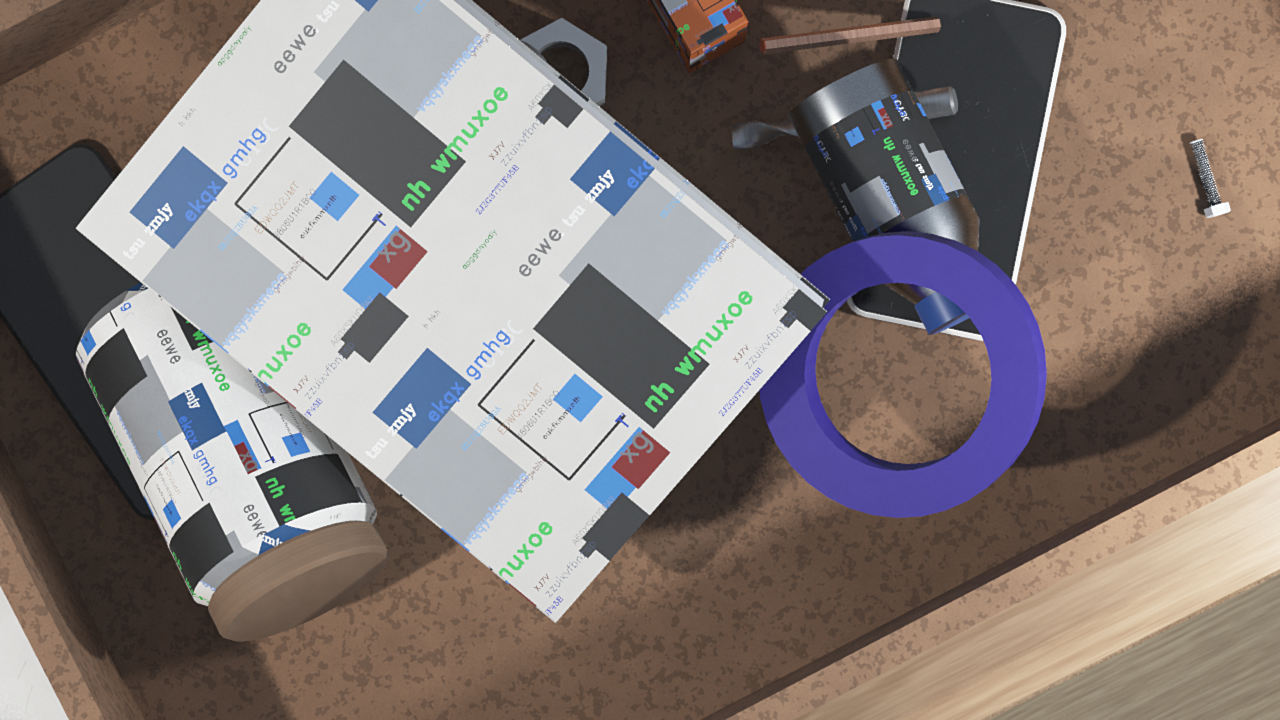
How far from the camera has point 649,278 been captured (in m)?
1.73

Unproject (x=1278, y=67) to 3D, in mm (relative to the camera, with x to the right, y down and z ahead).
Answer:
(271, -124, 1862)

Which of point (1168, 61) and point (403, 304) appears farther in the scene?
point (1168, 61)

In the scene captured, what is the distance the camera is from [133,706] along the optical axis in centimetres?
183.8

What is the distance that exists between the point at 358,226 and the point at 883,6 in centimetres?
26.7

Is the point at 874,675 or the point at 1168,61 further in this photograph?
the point at 1168,61

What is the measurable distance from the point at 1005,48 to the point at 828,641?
0.26m

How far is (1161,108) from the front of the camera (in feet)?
6.11

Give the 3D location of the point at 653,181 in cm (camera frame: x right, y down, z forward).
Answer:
(0.5, -7.0, 172.2)

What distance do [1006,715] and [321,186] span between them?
909mm

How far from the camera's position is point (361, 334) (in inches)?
68.81

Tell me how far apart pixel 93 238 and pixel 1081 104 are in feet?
1.39

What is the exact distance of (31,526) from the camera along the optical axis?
1.81 meters

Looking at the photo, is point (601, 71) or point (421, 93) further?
point (601, 71)

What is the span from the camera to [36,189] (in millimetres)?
1854

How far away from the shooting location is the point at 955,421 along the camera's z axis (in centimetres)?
185.6

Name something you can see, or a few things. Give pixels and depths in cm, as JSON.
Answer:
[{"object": "bolt", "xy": [1208, 182], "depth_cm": 185.3}, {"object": "book", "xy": [457, 274], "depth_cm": 173.8}]

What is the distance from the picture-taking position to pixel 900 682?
73.06 inches
